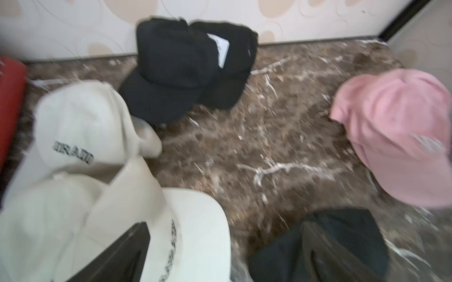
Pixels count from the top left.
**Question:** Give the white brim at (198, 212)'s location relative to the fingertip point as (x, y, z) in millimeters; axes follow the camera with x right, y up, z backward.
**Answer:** (-43, -62, -170)

